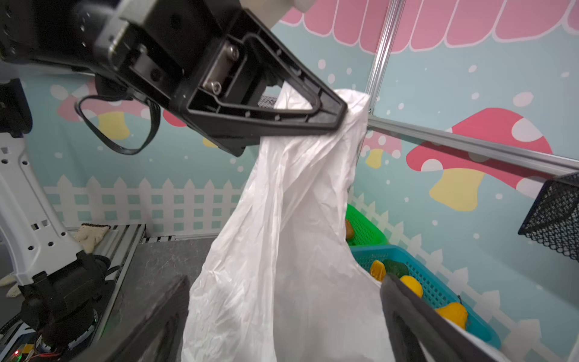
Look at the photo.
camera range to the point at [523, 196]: 41 centimetres
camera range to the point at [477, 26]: 49 centimetres
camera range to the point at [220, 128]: 11 centimetres
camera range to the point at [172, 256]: 55 centimetres
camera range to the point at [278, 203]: 11 centimetres
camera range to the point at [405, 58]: 65 centimetres
